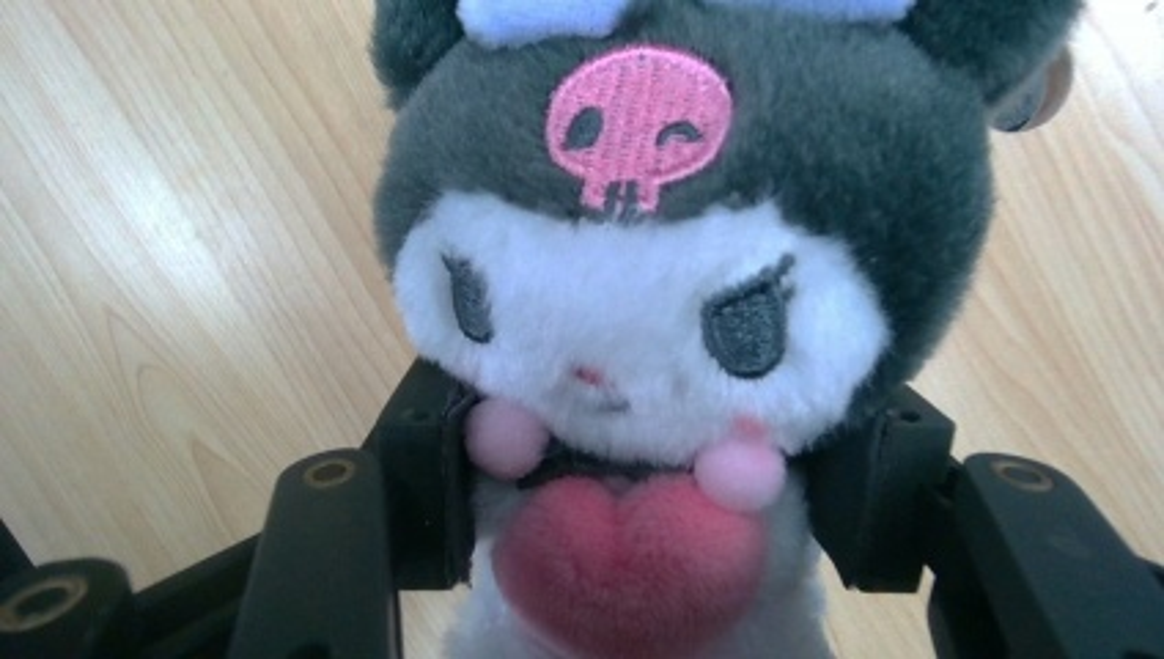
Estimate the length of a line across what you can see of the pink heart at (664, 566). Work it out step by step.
Real span ≈ 3.3 cm
Edge pixels: (495, 571), (762, 564)
Apparent span = √((762 − 495)² + (571 − 564)²) = 267 px
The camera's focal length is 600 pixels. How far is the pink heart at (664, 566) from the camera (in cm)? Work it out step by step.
Distance = focal length × real span ÷ apparent span = 600 × 3.3 ÷ 267 = 7.4 cm
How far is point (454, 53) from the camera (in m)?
0.068
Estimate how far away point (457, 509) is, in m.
0.078
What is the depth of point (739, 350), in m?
0.067
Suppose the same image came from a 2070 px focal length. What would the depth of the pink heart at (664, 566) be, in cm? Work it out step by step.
Distance = focal length × real span ÷ apparent span = 2070 × 3.3 ÷ 267 = 25.6 cm
